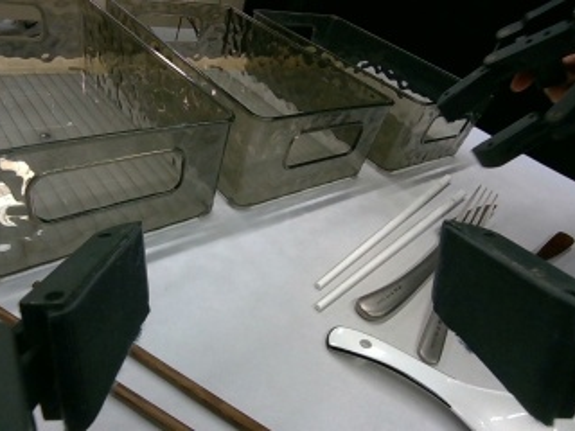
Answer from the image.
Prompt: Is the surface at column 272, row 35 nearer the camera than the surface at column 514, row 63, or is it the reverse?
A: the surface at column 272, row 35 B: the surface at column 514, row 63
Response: B: the surface at column 514, row 63

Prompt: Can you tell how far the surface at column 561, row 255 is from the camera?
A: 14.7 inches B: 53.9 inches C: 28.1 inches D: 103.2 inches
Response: A: 14.7 inches

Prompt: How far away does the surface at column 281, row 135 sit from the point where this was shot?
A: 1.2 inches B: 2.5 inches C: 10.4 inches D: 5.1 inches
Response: C: 10.4 inches

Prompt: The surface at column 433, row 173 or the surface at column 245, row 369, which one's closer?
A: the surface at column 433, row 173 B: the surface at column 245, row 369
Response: B: the surface at column 245, row 369

